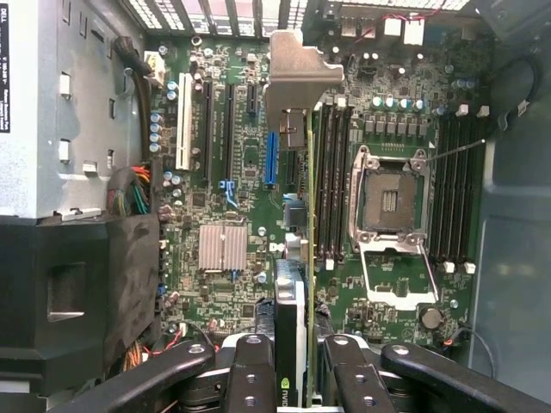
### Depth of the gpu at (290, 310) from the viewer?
about 12.1 centimeters

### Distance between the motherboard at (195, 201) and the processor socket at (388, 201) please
about 18.5 centimeters

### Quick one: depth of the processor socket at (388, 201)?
about 32.6 centimeters

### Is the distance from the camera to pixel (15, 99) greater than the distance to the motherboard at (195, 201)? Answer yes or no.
no

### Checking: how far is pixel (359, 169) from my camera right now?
about 32.3 centimeters

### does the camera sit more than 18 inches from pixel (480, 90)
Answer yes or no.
no

